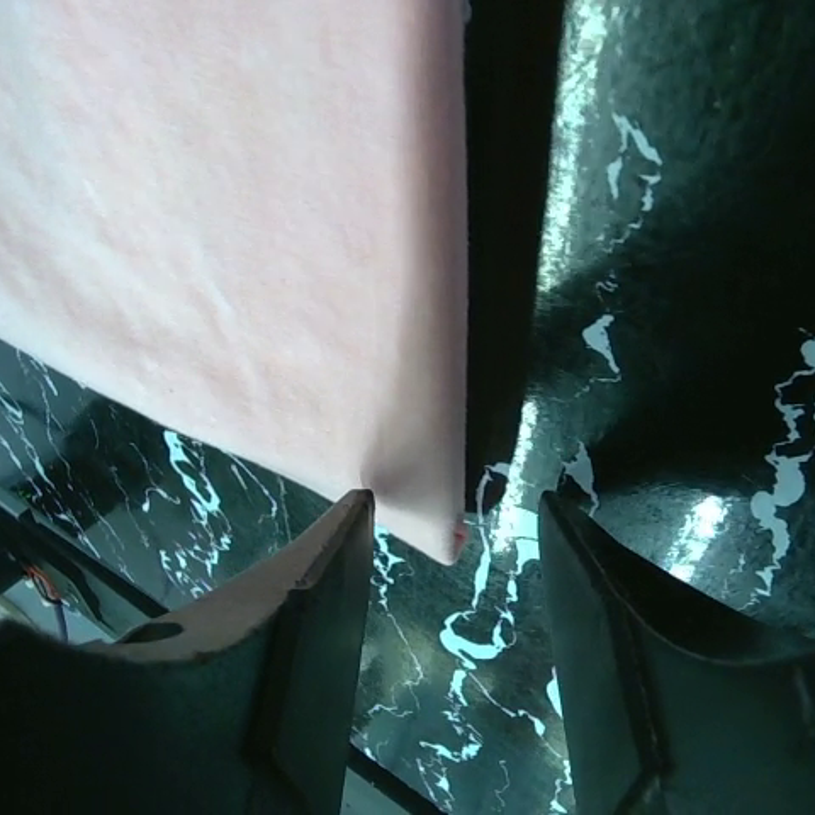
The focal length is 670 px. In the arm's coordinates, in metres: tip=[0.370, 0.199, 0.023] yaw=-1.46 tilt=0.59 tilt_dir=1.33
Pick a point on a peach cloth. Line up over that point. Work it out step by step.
Peach cloth: at (196, 202)
Where the gripper would land: (454, 501)
Gap right in the picture ≈ -0.053 m
Gap up in the picture ≈ 0.061 m
Picture right, in the arm's axes = (cos(yaw), sin(yaw)) = (cos(-1.46), sin(-1.46)) = (0.111, -0.994)
Picture up, in the arm's axes = (-sin(yaw), cos(yaw)) = (0.994, 0.111)
Move = gap right × picture right + gap up × picture up = -0.053 × (0.111, -0.994) + 0.061 × (0.994, 0.111) = (0.055, 0.059) m
Goal = tip + move = (0.370, 0.199) + (0.055, 0.059) = (0.425, 0.258) m
Length of the move = √(0.055² + 0.059²) = 0.081 m
Lined up before moving (within 0.02 m)? 0.081 ≥ 0.02, so no
